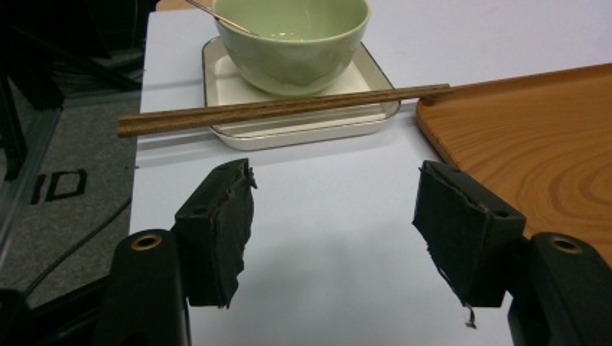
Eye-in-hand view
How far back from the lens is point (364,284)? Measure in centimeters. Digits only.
16.8
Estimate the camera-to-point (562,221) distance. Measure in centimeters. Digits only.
19.5
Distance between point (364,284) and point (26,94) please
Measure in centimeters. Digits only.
141.6
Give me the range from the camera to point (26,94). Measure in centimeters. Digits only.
109.5
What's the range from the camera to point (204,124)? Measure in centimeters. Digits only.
21.7
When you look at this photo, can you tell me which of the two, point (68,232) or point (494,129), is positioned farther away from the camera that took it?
point (68,232)
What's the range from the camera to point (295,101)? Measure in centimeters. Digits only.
23.1
